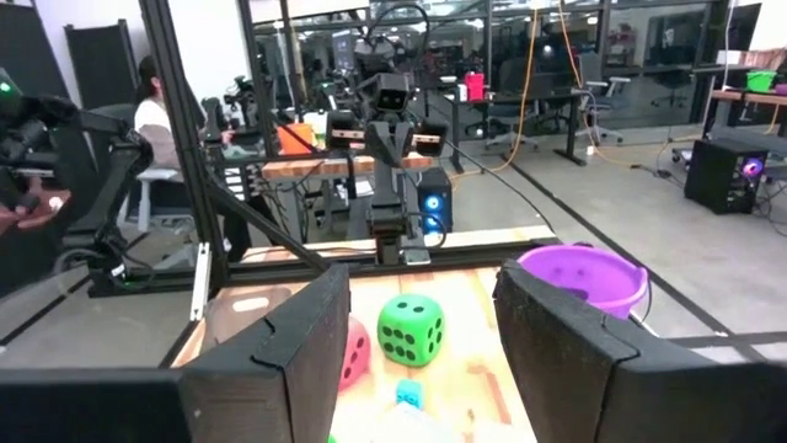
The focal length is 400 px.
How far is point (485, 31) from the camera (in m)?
4.103
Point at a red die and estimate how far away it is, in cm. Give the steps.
Position in the image: (357, 351)
Edges: (352, 383), (361, 322)
Apparent size = sqrt((361 - 352)^2 + (383 - 322)^2) = 62 px
Physical size ≈ 8.6 cm
Distance from the camera = focal length * physical size / apparent size = 400 * 8.6 / 62 = 55.5 cm
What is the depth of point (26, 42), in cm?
257.5
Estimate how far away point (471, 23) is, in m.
4.123
